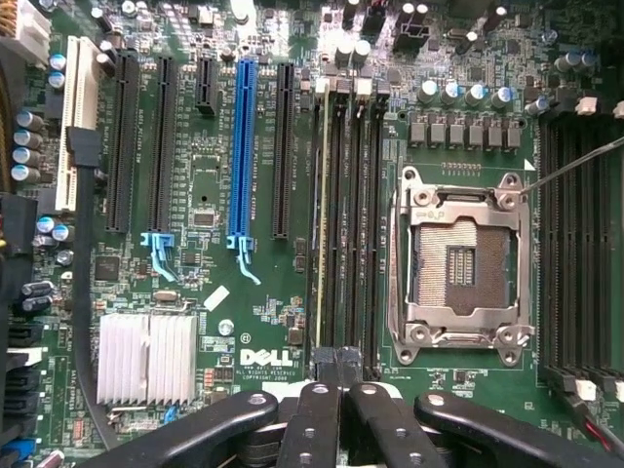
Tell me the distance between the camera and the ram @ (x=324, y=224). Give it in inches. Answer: ~7.8 inches.
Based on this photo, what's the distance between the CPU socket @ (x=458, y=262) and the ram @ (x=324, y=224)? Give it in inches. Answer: ~2.9 inches.
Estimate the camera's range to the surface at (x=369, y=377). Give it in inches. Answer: ~7.4 inches.
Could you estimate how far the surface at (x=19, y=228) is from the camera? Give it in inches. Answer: ~7.1 inches.
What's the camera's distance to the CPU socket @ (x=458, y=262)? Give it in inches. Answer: ~7.9 inches.
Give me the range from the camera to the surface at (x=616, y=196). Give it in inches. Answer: ~8.3 inches.
